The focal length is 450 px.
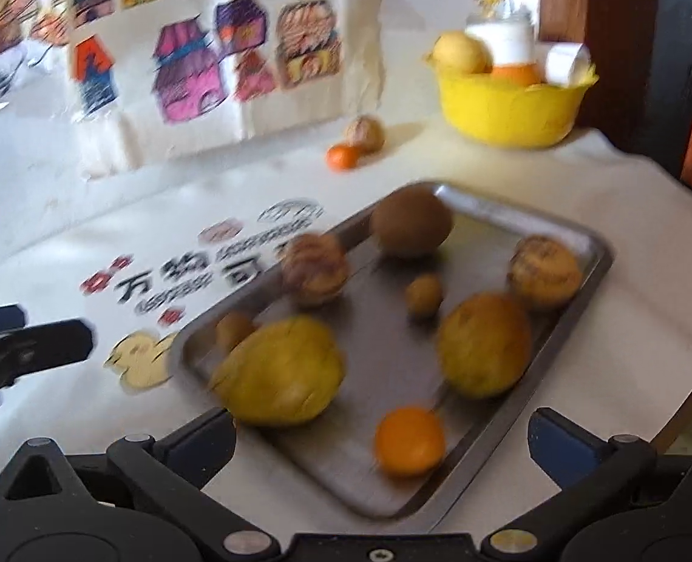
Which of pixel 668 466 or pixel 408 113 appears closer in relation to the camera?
pixel 668 466

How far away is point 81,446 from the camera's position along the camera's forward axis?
0.800 ft

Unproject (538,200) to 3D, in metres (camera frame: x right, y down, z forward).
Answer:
(0.190, -0.082, 0.422)

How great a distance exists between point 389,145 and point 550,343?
14.21 inches

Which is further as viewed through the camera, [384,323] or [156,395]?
[384,323]

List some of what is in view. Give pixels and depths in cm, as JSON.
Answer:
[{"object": "walnut-like fruit", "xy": [366, 134], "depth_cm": 51.0}, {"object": "big yellow fruit", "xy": [283, 370], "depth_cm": 22.2}, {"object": "steel tray", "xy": [577, 231], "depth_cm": 34.8}, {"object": "brown round fruit", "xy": [411, 222], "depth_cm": 34.0}, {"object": "yellow bowl", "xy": [516, 110], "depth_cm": 44.9}]

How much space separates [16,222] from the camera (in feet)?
1.383

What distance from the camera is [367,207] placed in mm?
407

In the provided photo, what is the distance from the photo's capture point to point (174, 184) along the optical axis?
50.1 cm

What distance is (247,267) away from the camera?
0.374 metres

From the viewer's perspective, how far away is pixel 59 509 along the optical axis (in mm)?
55

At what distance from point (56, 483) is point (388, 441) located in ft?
0.561

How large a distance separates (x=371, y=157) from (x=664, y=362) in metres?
0.384

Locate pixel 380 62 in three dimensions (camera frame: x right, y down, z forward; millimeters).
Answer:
(41, -286, 546)

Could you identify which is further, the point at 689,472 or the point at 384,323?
the point at 384,323

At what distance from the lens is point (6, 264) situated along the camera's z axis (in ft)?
1.380

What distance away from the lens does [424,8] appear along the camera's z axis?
52.3cm

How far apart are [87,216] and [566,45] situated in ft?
2.017
